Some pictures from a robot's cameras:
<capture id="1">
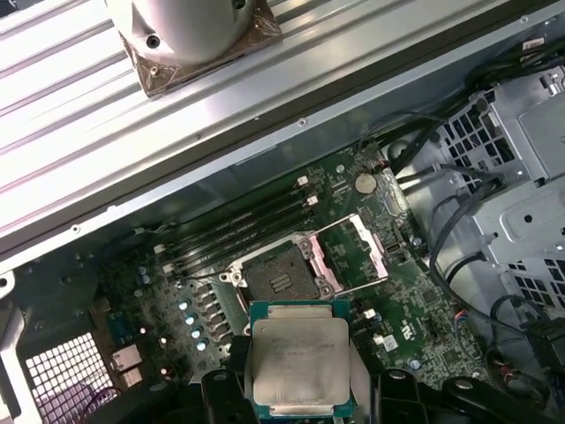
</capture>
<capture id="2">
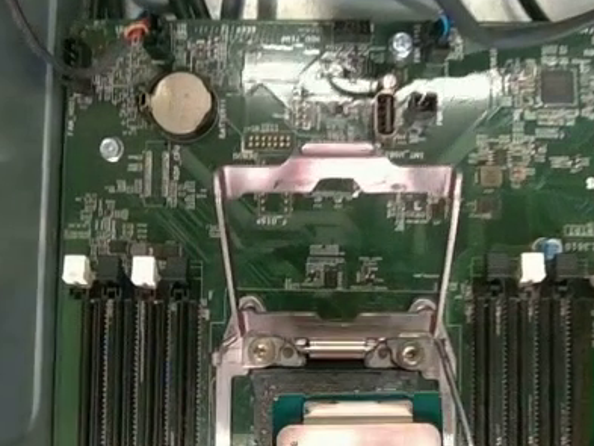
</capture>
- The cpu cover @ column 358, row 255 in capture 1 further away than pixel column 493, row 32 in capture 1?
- yes
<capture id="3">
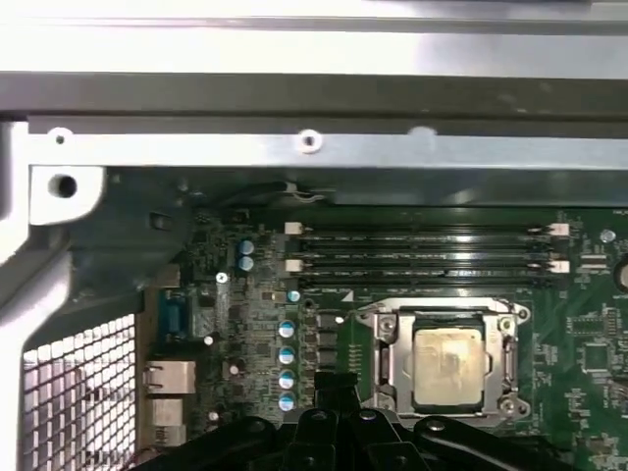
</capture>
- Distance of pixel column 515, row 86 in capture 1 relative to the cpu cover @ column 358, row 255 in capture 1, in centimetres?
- roughly 18.5 centimetres
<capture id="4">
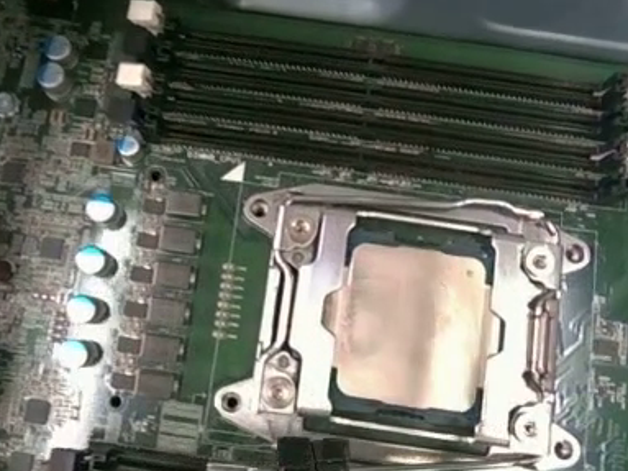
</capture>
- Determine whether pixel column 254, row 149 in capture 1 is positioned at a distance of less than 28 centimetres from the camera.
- yes
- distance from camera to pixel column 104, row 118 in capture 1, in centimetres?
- roughly 37.6 centimetres
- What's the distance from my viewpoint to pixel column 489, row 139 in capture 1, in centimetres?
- roughly 28.2 centimetres
